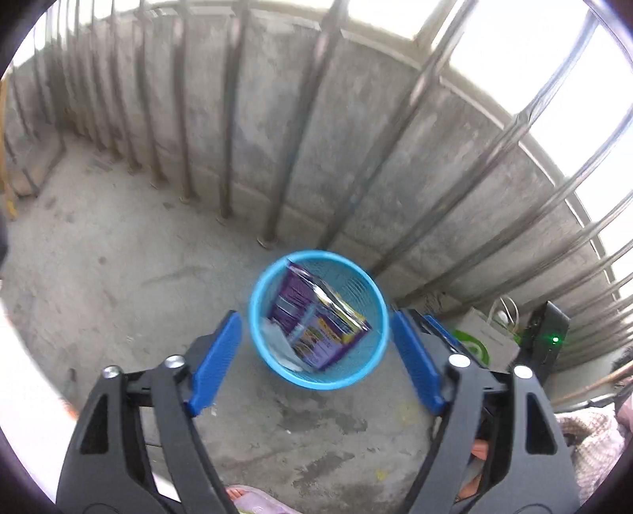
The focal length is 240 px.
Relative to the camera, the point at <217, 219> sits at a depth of 66 centimeters.
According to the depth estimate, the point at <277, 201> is 51 centimeters from the camera.
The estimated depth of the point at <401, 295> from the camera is 70 centimeters.
